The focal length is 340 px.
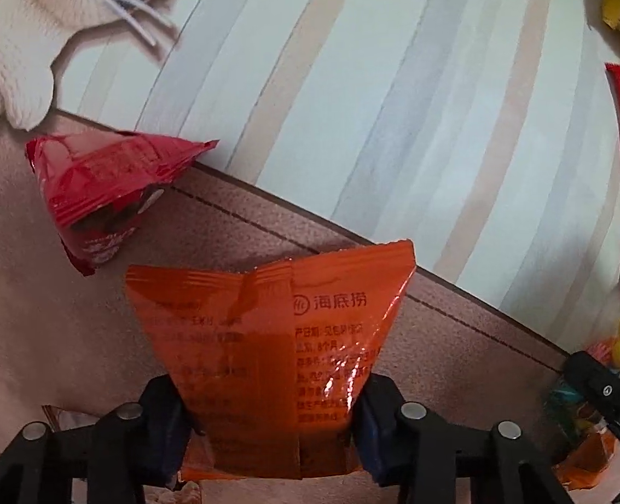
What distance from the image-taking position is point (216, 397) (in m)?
0.078

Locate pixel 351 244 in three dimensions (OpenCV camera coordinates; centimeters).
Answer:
(1.4, -0.2, 11.6)

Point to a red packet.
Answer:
(102, 193)

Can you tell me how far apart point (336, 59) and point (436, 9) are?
49mm

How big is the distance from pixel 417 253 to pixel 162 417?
0.098m

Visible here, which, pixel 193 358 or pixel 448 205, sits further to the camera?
pixel 448 205

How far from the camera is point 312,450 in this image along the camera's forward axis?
8.1 centimetres

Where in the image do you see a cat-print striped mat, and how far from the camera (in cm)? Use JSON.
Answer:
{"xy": [320, 77], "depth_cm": 10.2}

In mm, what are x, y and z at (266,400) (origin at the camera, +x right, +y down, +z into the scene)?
(-10, 38, 78)

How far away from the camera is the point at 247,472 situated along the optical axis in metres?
0.080

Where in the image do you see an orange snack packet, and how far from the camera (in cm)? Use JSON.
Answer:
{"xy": [272, 341], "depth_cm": 7.8}

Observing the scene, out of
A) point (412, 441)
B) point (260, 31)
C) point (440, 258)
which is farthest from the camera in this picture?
point (440, 258)

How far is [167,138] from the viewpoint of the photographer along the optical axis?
100mm

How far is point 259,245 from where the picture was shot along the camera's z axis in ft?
0.371

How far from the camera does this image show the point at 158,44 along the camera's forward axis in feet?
0.310

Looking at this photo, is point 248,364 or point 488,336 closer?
point 248,364

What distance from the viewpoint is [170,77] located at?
98 mm

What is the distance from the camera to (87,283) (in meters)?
0.110

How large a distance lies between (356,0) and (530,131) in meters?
0.085

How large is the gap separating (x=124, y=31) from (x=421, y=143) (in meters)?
0.117
